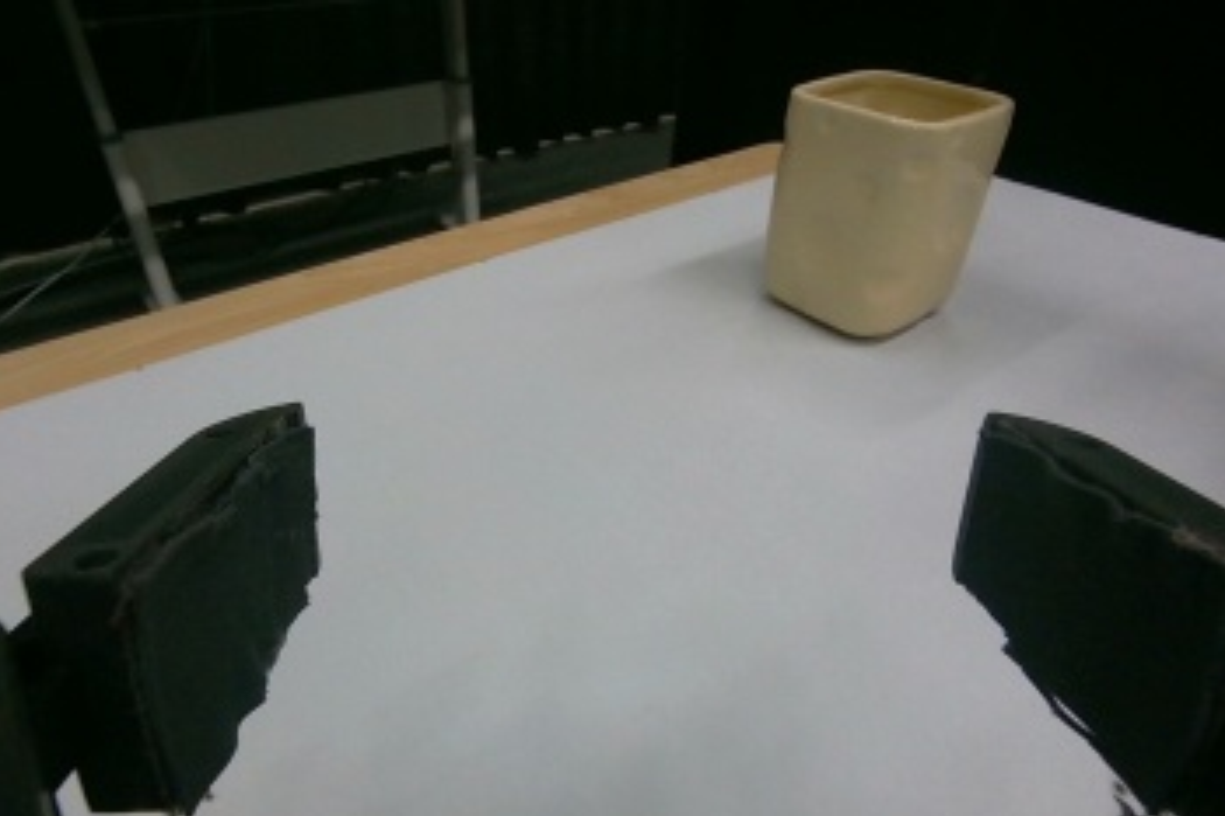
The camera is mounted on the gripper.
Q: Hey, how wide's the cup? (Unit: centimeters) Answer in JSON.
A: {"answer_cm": 9.7}
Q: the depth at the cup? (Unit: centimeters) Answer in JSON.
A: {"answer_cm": 34.4}
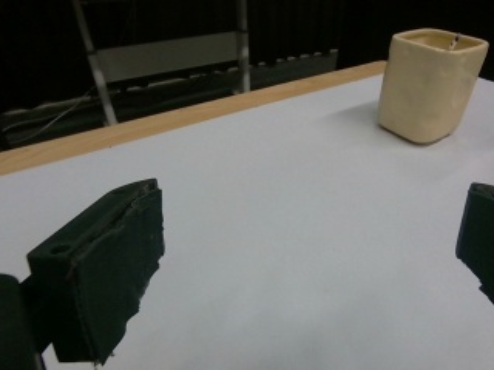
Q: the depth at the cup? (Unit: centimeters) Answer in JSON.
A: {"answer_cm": 35.2}
